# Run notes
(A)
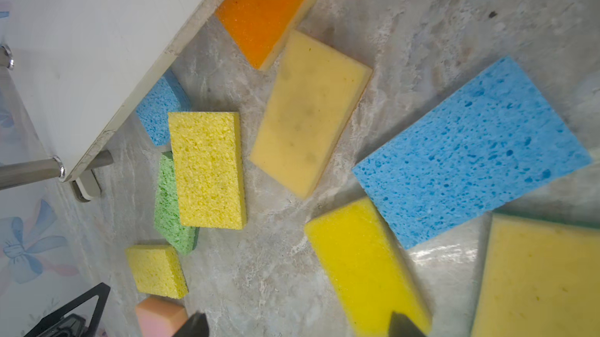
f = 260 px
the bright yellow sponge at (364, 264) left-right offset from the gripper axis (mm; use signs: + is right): 59
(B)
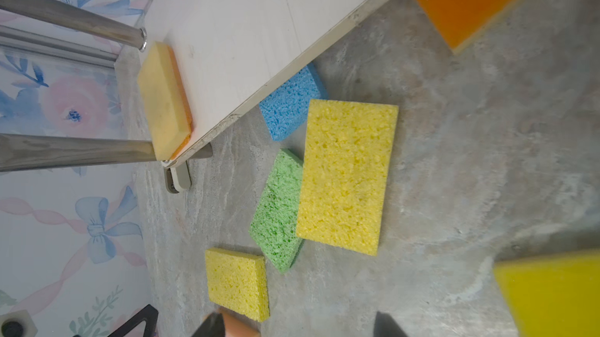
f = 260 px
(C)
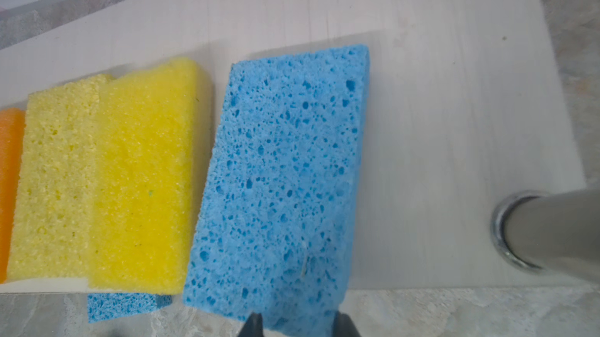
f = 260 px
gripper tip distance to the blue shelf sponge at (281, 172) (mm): 62
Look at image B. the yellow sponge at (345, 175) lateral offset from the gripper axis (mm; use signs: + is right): 44
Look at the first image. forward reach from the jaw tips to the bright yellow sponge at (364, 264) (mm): 106
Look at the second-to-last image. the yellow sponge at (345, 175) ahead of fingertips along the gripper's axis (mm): 143
